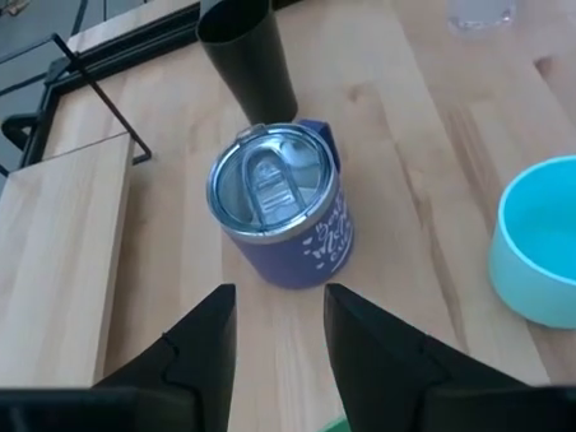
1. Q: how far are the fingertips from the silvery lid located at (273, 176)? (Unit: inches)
8.3 in.
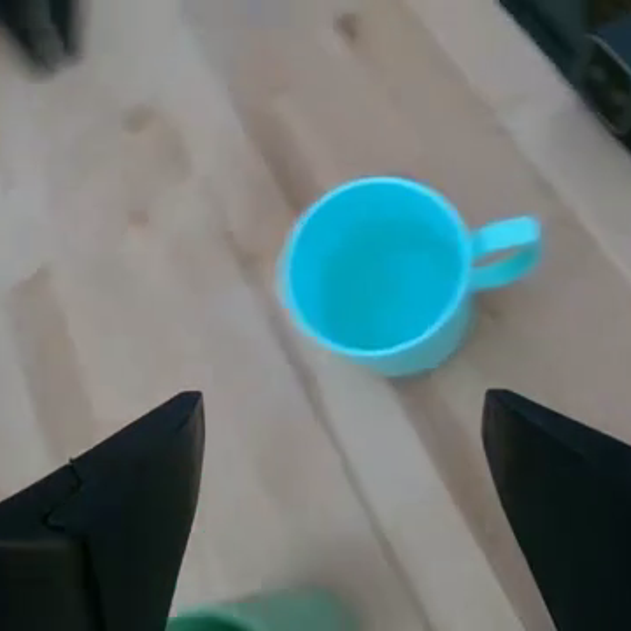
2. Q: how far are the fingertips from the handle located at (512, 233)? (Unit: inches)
7.0 in.
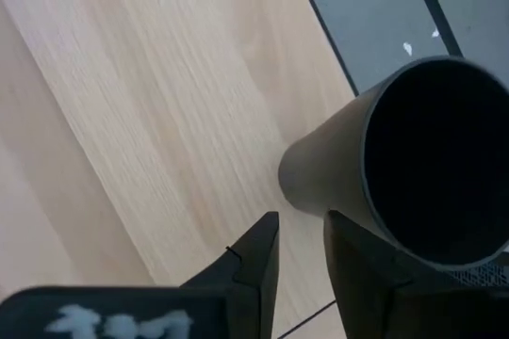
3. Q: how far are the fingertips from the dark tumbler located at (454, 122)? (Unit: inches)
3.2 in.
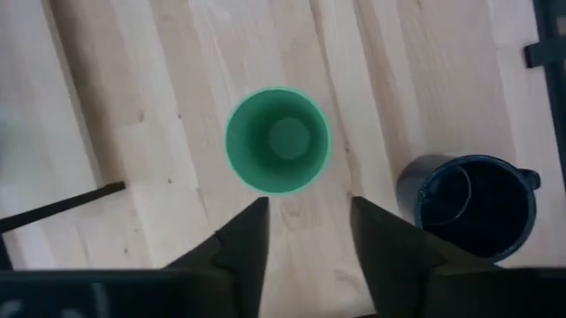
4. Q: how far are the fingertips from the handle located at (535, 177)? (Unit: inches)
11.2 in.
